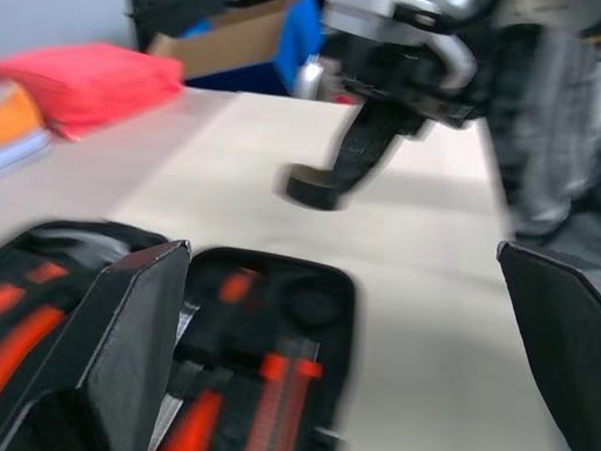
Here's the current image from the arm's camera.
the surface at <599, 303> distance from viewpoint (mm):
70
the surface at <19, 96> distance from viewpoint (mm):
541
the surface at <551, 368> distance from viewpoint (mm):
80
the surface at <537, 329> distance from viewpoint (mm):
86
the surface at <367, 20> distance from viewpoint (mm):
253
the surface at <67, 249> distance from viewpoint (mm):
351
